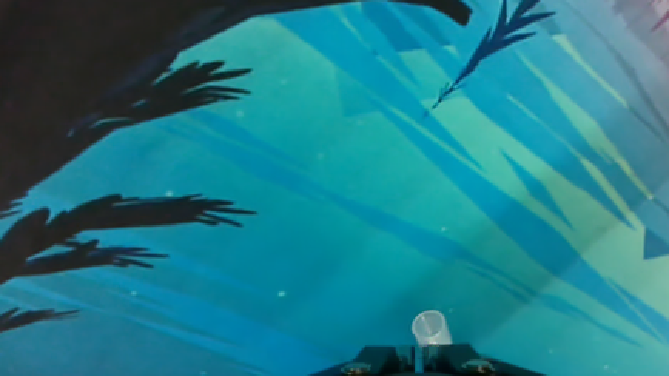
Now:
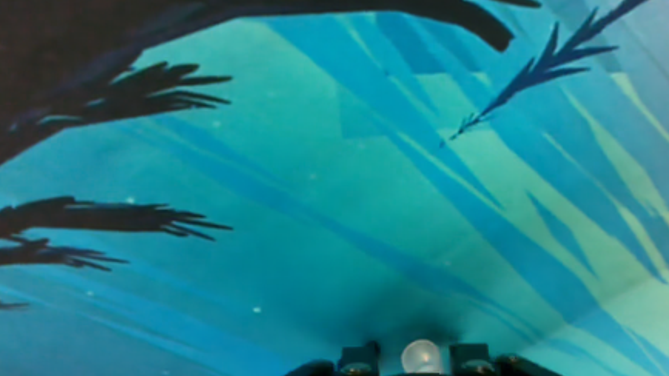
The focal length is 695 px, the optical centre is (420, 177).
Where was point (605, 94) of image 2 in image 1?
[551, 55]
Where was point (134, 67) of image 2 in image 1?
[172, 67]
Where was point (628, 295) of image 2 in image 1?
[601, 241]
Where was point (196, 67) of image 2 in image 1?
[222, 63]
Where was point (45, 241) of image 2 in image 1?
[95, 242]
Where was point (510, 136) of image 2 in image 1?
[481, 100]
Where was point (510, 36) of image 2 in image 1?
[470, 11]
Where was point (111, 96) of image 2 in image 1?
[152, 96]
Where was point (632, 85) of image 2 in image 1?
[572, 44]
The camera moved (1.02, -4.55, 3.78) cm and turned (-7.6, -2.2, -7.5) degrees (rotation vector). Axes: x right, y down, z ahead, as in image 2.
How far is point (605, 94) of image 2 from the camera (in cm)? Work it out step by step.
Match in image 1: (551, 55)
Lens distortion: small
Without the rotation = (551, 55) rotated by (7.6, 2.2, 7.5) degrees = (605, -23)
Parallax in y = -23 - 94 = -117 px
Pixels from centre = -23 - 177 = -200 px
Depth = (focal length · move down - pixels from centre · move ahead) / parallax = (695 · (-4.55) - (-200) · 3.78) / (-117) = (-3162.25 - (-756)) / (-117) = -2406.25 / (-117) = 20.6 cm
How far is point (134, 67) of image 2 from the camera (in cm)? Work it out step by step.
Match in image 1: (172, 67)
Lens distortion: small
Without the rotation = (172, 67) rotated by (7.6, 2.2, 7.5) degrees = (217, -59)
Parallax in y = -59 - 67 = -126 px
Pixels from centre = -59 - 177 = -236 px
Depth = (focal length · move down - pixels from centre · move ahead) / parallax = (695 · (-4.55) - (-236) · 3.78) / (-126) = (-3162.25 - (-892.08)) / (-126) = -2270.17 / (-126) = 18.0 cm
